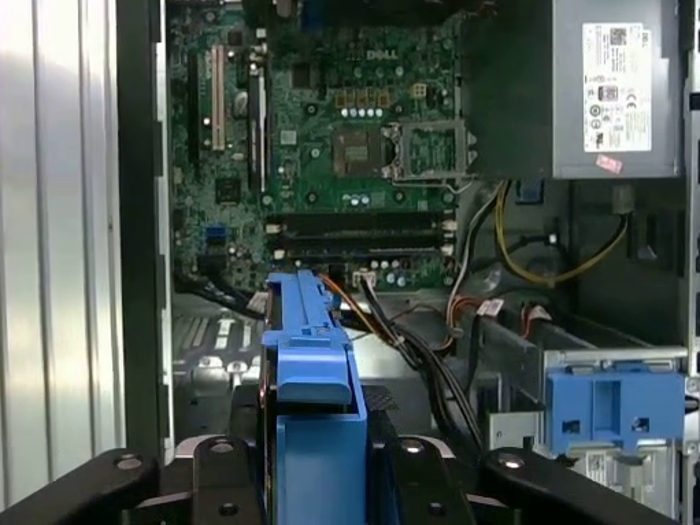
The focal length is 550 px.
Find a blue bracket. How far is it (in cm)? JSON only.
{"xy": [623, 405], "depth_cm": 32.0}
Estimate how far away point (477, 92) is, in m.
0.439
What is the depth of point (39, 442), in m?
0.483
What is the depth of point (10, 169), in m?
0.477
